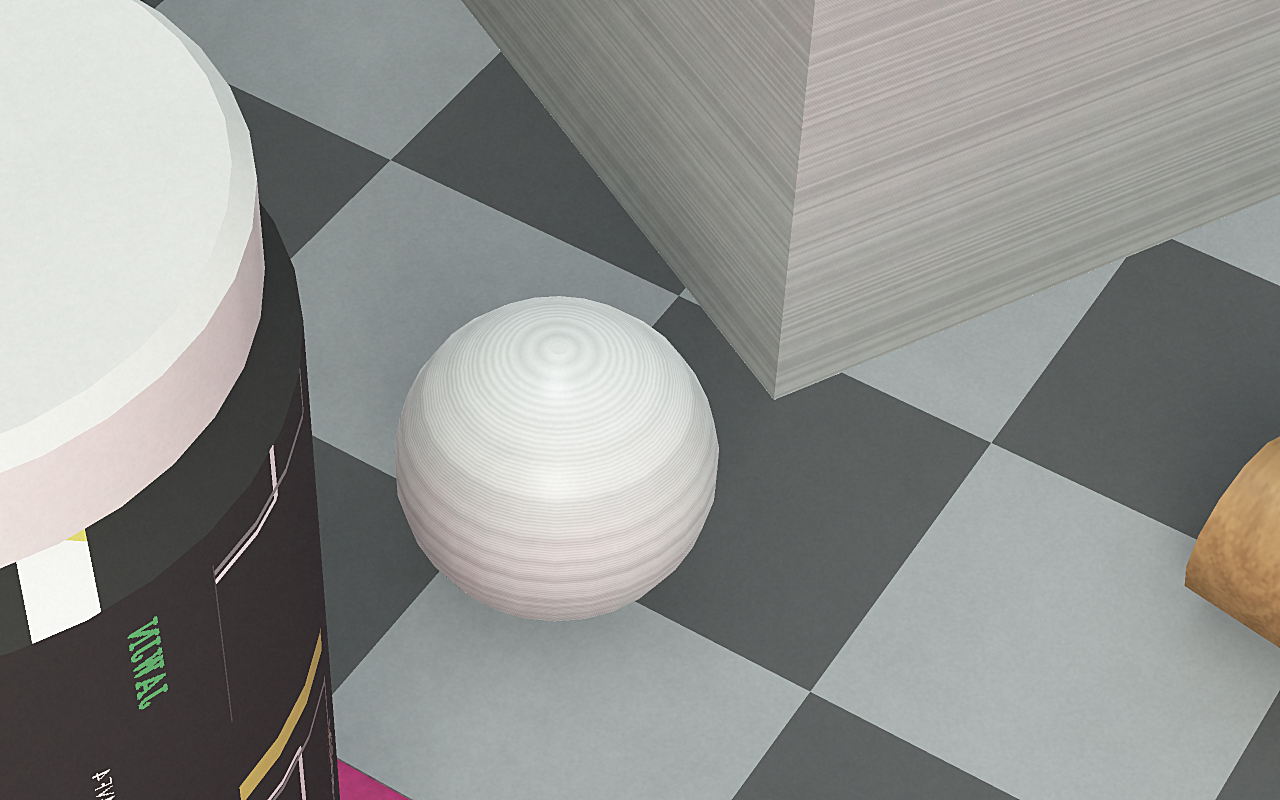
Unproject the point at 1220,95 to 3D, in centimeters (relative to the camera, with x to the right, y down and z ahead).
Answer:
(8.5, -4.5, 42.2)

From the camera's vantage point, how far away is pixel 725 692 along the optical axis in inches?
15.05

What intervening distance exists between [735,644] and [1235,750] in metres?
0.07

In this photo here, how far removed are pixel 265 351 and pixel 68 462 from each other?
3.0cm

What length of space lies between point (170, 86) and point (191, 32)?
219mm

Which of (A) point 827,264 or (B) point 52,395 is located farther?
(A) point 827,264

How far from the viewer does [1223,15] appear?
40.9cm

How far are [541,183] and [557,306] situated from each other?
0.08m

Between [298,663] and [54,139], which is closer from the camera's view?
[54,139]

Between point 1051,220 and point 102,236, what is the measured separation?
0.693 ft

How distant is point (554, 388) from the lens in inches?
14.20

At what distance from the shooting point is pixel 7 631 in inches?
9.26

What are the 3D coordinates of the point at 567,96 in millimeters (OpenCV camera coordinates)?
(-11, -47, 447)

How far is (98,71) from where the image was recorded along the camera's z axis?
0.25 meters

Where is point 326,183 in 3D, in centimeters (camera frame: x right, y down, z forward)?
(-4.8, -3.3, 44.4)

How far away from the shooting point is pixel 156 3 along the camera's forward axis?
471 millimetres

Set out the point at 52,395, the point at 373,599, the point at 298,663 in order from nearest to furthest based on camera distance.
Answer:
the point at 52,395 → the point at 298,663 → the point at 373,599

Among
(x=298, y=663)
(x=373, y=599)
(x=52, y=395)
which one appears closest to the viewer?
(x=52, y=395)

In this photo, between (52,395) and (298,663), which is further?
(298,663)

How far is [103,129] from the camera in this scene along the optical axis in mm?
248

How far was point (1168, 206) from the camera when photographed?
17.15 inches

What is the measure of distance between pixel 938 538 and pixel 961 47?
6.9 centimetres

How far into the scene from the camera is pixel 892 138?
0.39 meters
